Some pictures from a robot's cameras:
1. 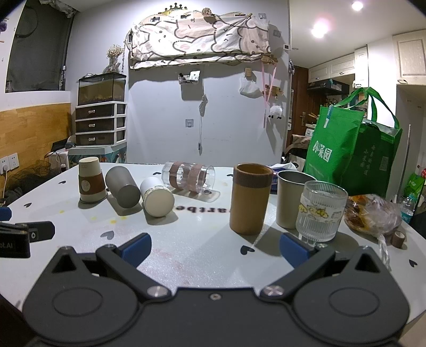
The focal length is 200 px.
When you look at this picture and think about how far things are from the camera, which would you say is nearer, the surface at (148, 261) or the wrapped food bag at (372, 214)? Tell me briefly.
The surface at (148, 261), by the look of it.
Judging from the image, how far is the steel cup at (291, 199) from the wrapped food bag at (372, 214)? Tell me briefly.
About 20.5 centimeters.
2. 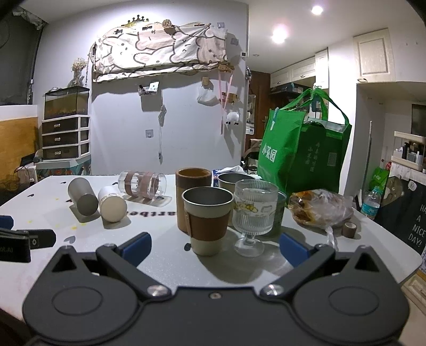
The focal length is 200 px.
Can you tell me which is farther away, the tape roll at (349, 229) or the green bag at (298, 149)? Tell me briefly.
Probably the green bag.
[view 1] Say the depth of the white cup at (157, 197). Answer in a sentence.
I'd say 38.7 centimeters.
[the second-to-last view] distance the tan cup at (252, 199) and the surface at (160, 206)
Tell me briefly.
~18.6 centimeters
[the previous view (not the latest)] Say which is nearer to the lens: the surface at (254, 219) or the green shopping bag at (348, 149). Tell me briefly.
The surface at (254, 219), it seems.
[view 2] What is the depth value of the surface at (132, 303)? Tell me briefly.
Depth: 4.6 centimeters.
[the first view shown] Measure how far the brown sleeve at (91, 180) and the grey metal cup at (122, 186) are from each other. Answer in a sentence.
My estimate is 10.5 centimeters.
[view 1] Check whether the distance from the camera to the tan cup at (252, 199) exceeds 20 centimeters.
yes
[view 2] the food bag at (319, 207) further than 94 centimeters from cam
no
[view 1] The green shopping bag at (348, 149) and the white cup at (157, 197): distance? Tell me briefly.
approx 46.4 centimeters
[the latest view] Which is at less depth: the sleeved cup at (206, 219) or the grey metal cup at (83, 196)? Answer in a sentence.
Pretty sure it's the sleeved cup.
